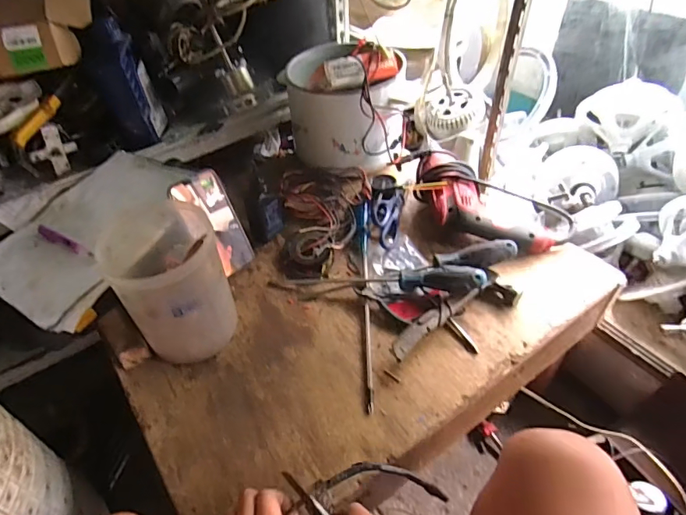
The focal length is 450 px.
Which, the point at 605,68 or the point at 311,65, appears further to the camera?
the point at 605,68

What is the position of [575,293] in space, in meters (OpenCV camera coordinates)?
(0.319, 0.049, 0.652)

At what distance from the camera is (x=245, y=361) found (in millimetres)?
596

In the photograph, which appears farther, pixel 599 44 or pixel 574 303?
pixel 599 44

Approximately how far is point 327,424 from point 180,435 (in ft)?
0.576

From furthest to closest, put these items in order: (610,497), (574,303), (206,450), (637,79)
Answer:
1. (637,79)
2. (574,303)
3. (206,450)
4. (610,497)

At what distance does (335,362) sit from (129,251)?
1.010 ft

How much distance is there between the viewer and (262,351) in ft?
1.992

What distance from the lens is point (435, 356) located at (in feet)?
1.938

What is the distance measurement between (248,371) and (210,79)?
0.594m

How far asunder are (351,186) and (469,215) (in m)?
0.216

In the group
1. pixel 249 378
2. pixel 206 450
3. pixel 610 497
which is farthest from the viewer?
pixel 249 378

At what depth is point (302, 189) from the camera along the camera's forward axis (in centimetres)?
83.7

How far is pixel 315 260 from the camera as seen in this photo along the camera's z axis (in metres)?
0.686

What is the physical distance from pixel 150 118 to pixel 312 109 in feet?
0.973

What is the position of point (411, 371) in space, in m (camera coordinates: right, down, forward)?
(0.084, 0.144, 0.578)

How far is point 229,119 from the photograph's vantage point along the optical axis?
848 millimetres

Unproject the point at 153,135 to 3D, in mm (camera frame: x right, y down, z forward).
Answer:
(-350, -225, 809)

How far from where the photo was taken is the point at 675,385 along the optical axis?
2.275 ft

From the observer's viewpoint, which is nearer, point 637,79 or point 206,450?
point 206,450

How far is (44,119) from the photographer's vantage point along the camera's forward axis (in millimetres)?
711

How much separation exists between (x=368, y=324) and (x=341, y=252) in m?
0.150

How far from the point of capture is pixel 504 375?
57.7 cm
